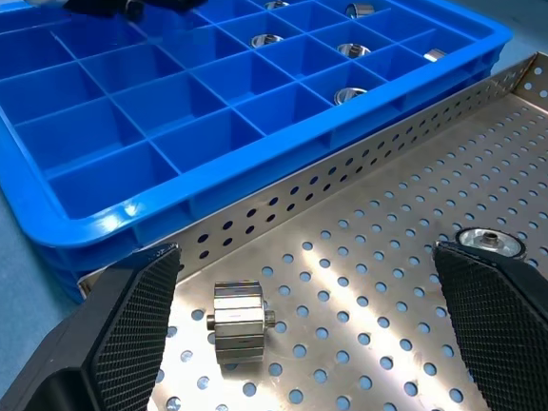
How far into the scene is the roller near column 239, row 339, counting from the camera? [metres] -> 0.156 metres
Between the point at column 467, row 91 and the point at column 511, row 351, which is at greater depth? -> the point at column 467, row 91
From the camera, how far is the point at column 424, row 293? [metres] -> 0.215 metres
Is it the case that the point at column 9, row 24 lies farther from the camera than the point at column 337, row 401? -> yes
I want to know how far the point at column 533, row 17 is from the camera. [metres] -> 0.509 metres
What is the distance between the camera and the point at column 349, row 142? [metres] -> 0.240 metres
